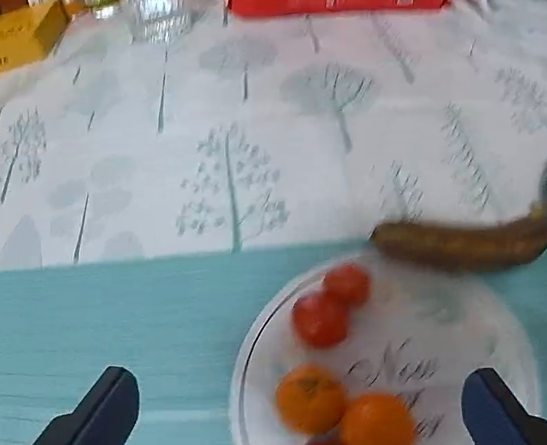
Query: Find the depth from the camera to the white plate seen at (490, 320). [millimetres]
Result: about 258 mm
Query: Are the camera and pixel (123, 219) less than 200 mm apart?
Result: no
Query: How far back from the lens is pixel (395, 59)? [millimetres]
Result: about 422 mm
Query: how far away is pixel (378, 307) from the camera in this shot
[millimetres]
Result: about 270 mm
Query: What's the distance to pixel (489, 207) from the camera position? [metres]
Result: about 0.310 m
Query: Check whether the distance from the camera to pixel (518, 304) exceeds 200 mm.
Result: yes
